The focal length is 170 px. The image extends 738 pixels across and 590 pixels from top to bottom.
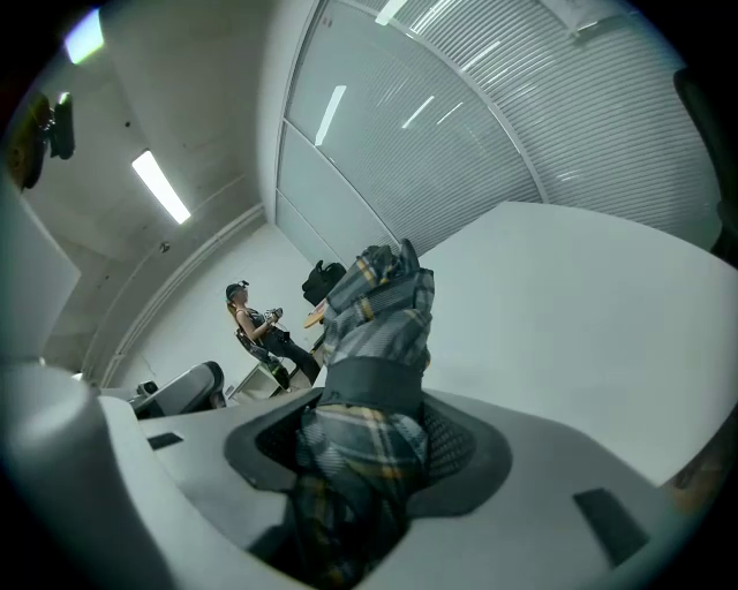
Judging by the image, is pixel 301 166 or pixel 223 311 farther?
pixel 223 311

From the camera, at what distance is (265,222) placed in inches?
115.06

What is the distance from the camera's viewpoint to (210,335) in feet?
7.72

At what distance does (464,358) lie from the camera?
269 mm

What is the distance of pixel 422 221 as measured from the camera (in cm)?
115.3

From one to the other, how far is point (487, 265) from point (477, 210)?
2.160 feet

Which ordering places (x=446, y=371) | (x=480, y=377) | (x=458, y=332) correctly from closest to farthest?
(x=480, y=377) < (x=446, y=371) < (x=458, y=332)

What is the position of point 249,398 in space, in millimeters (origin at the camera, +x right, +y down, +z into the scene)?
(-2127, 1798, 2480)

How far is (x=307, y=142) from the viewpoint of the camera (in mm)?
1164

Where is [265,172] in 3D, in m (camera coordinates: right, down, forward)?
(-1.362, -1.642, 1.802)

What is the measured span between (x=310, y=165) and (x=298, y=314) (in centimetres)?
244.5

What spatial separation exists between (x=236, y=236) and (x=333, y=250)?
2.08 metres

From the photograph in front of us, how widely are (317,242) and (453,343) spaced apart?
2.43 m

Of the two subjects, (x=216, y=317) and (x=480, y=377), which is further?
(x=216, y=317)

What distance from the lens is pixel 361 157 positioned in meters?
1.03

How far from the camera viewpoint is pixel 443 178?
0.84 metres

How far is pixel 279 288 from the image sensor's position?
2.97 m
